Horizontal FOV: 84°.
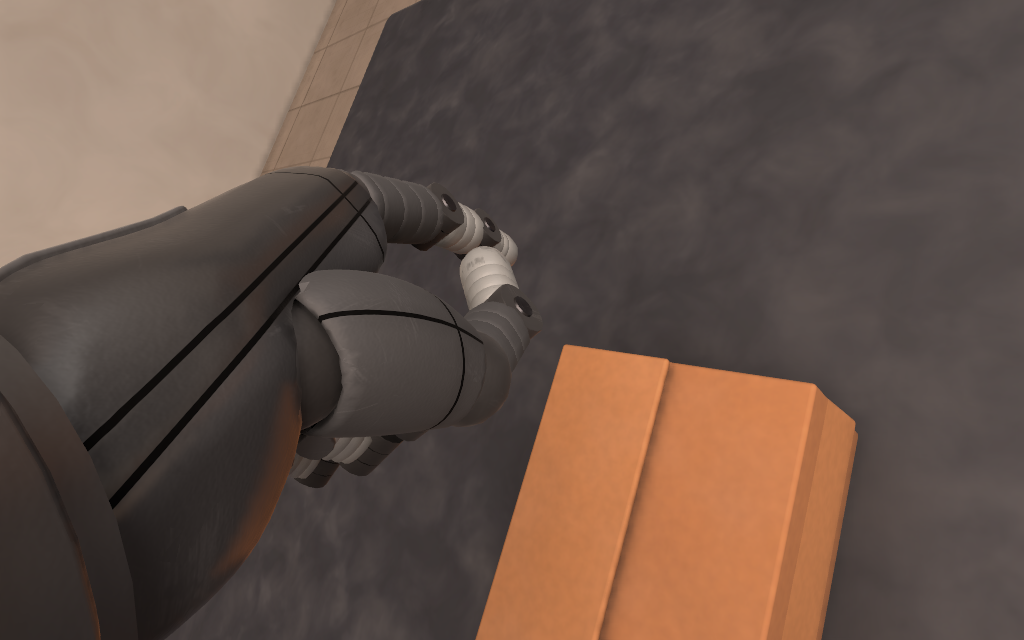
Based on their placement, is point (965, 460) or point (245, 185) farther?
point (965, 460)

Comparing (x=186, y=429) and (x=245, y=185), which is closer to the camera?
(x=186, y=429)

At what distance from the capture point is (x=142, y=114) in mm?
2768

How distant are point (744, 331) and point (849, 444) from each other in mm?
98

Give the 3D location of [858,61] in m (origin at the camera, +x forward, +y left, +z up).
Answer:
(0.357, -0.215, 0.160)

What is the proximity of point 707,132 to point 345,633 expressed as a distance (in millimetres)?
468

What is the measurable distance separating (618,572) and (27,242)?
3135 mm

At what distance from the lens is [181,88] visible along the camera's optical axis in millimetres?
2883

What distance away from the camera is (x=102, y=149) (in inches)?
104.79

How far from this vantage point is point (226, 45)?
9.921ft

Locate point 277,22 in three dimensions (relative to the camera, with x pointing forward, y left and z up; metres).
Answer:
(3.211, 1.309, 1.661)

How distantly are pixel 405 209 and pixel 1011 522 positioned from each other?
280 mm

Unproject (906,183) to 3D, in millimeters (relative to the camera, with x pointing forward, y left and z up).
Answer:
(314, -215, 74)

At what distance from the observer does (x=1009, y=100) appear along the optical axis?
0.297 meters

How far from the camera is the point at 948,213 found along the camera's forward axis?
0.971ft

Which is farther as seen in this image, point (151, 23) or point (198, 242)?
point (151, 23)

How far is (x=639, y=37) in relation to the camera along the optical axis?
0.489m

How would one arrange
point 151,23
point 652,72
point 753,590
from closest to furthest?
1. point 753,590
2. point 652,72
3. point 151,23

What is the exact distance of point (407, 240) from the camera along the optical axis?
14.0 centimetres

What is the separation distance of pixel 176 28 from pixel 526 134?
312.4 centimetres

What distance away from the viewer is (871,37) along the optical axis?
357 mm

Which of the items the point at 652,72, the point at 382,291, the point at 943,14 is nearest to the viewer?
the point at 382,291

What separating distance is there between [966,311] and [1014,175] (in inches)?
2.91
